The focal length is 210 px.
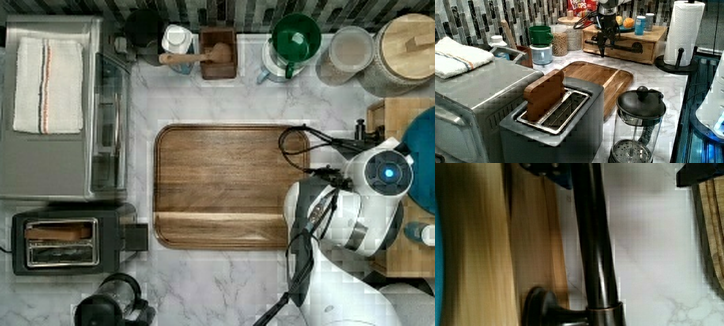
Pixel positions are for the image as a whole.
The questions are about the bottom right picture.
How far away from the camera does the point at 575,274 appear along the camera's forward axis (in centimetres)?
22.9

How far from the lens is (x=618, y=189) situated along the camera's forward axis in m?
0.23

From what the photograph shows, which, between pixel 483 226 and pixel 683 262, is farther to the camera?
pixel 683 262

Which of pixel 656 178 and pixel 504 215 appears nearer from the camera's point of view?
pixel 504 215

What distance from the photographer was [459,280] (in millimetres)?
103

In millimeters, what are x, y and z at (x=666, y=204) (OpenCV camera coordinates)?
(88, -40, 223)

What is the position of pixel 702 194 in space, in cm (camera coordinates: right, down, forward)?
(11.6, -4.6, 20.4)

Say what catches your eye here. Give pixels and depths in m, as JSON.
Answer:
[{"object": "wood panel", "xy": [534, 248], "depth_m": 0.156}, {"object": "bar", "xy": [593, 248], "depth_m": 0.140}]

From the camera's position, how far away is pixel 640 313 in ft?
0.73

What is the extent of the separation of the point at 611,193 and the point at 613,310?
5.47 inches

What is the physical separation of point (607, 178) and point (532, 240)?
124 millimetres

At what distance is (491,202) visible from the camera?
10.6cm

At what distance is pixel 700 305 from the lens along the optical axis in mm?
214

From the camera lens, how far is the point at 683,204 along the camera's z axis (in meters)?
0.22

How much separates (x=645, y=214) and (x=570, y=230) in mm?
83

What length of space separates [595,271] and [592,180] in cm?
6.2

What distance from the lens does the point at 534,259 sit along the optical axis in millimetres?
155

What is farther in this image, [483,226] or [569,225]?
[569,225]
